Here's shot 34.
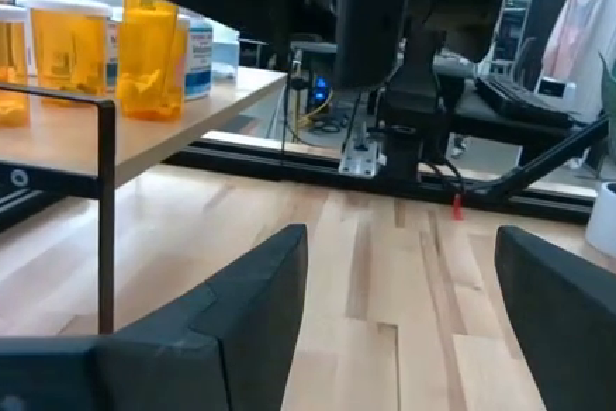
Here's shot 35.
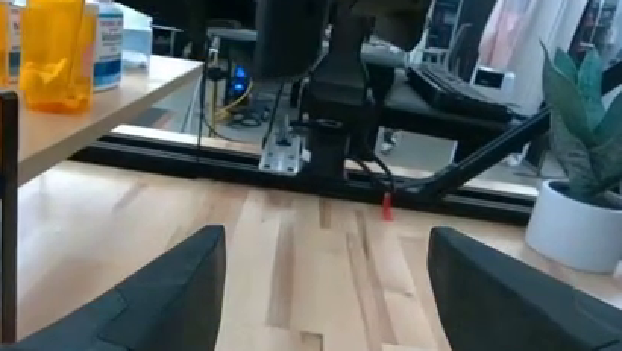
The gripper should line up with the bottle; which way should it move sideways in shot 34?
Left.
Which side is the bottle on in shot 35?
Left.
